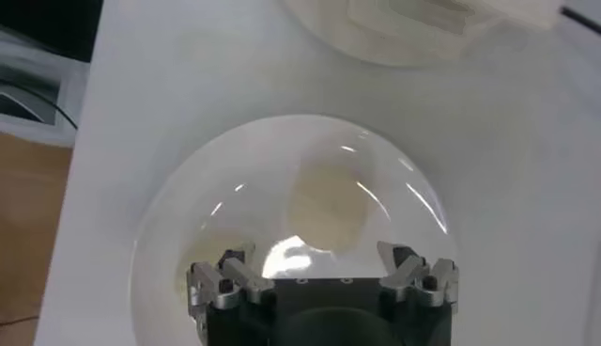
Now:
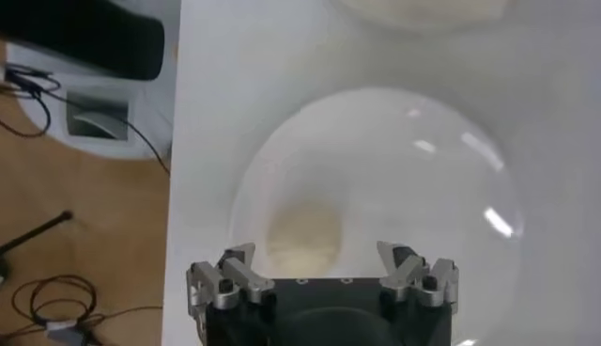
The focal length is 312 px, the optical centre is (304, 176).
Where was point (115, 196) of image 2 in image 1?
[35, 185]
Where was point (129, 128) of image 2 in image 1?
[57, 112]
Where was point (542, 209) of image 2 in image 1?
[472, 263]
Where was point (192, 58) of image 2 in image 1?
[114, 49]
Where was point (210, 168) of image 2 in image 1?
[118, 180]
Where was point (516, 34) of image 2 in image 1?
[467, 82]
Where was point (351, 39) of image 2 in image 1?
[300, 58]
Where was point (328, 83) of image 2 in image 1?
[268, 102]
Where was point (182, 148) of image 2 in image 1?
[87, 151]
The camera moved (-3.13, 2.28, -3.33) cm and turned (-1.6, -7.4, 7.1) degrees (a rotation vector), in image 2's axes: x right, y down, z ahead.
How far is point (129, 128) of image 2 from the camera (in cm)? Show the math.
In image 1: (57, 112)
Lens distortion: small
Corrected for the turn = (57, 112) rotated by (1.6, 7.4, -7.1) degrees = (110, 135)
Disparity in x = 110 - 129 = -19 px
Pixels from centre = 110 - 304 = -194 px
Depth = (focal length × move right - pixels from centre × move ahead) / disparity = (312 × (-3.13) - (-194) × (-3.33)) / (-19) = (-976.56 - 646.02) / (-19) = -1622.58 / (-19) = 85.4 cm
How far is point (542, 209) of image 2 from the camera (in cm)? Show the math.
In image 1: (472, 263)
Lens distortion: small
Corrected for the turn = (472, 263) rotated by (1.6, 7.4, -7.1) degrees = (537, 235)
Disparity in y = 235 - 209 = 26 px
Pixels from centre = 235 - 176 = 59 px
Depth = (focal length × move down - pixels from centre × move ahead) / disparity = (312 × 2.28 - 59 × (-3.33)) / 26 = (711.36 - (-196.47)) / 26 = 907.83 / 26 = 34.9 cm
